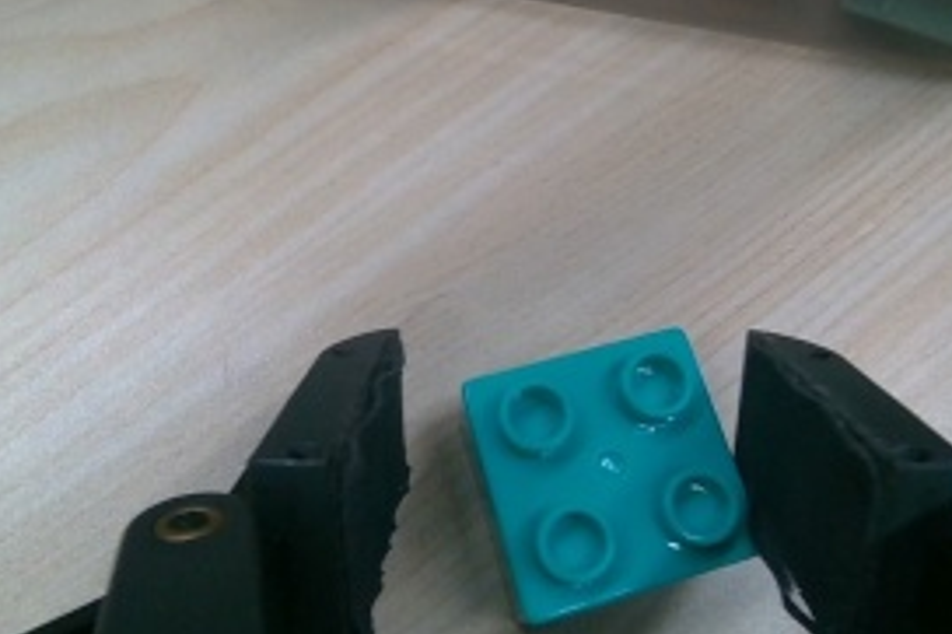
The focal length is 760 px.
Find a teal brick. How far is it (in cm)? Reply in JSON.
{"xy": [607, 474], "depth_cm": 10.0}
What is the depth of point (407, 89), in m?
0.136
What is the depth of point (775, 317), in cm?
12.7
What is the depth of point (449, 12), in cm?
14.3
